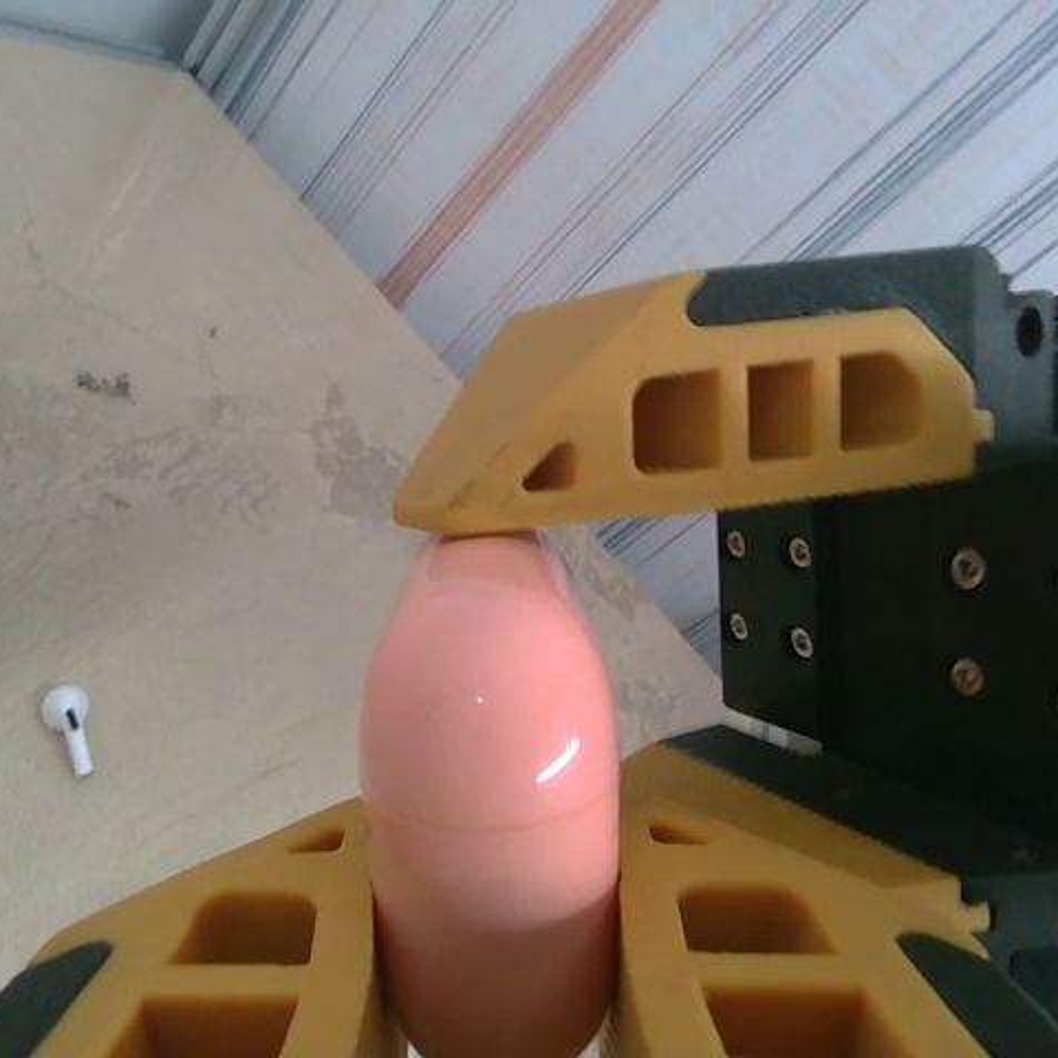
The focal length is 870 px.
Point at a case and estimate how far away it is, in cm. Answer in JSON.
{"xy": [492, 772], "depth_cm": 6.2}
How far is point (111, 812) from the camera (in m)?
0.304
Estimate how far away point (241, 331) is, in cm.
53.9
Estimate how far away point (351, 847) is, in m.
0.077
